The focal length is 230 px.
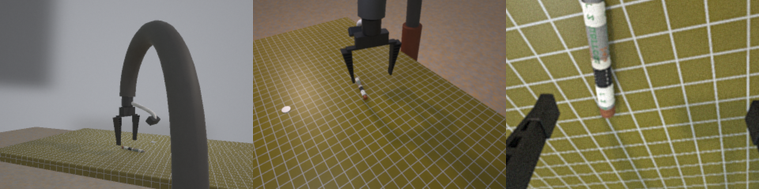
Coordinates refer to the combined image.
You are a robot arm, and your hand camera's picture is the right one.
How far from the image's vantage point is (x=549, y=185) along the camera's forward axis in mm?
309

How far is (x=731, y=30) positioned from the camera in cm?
12.8

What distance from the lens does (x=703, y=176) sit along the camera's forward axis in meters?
0.260

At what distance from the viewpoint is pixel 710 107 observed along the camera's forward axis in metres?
0.180

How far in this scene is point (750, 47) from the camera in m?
0.135

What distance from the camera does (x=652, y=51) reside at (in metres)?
0.146

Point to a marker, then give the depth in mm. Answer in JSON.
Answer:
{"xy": [598, 46], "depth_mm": 134}
